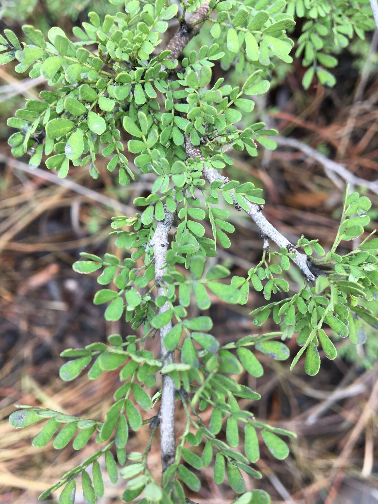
For a two-finger grasp, how wide is the green leaflet at (275, 445)? Measure in meters.
Answer:
About 0.005 meters
Give me the longest visible dimension of the green leaflet at (275, 445). Measure in meters.
Answer:
About 0.010 meters
How far is the green leaflet at (275, 445) from me, looking through this camera? Measure in meters.
Answer:
About 0.125 meters
